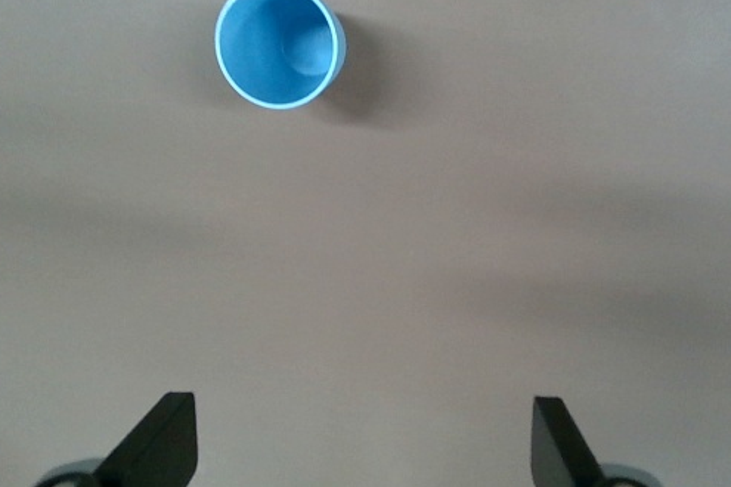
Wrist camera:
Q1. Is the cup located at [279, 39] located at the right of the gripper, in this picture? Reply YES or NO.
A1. NO

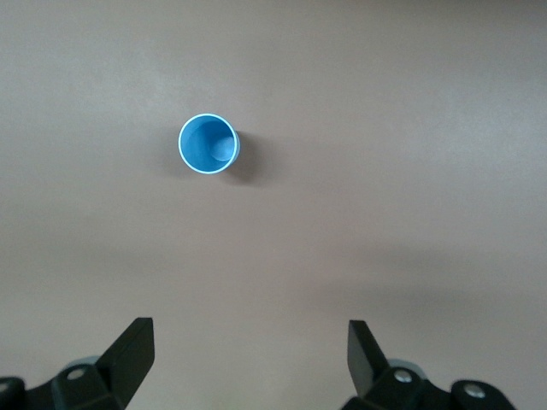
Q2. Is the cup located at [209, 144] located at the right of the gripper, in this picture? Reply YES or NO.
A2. NO

